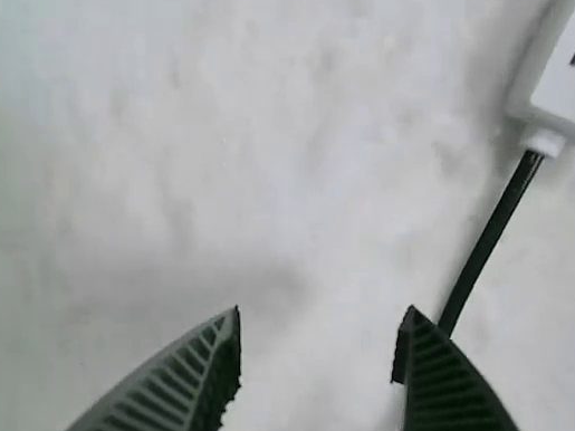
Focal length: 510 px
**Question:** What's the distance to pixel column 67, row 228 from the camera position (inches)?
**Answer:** Approximately 6.3 inches

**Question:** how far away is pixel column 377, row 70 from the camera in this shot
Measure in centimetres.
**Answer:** Approximately 14.6 centimetres

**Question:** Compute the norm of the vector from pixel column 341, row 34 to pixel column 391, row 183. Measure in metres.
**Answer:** Approximately 0.045 metres

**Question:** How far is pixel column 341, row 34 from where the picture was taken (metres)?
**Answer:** Approximately 0.146 metres

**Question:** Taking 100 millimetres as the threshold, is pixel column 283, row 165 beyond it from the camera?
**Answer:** Yes

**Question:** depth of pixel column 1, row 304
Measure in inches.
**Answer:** Approximately 6.5 inches

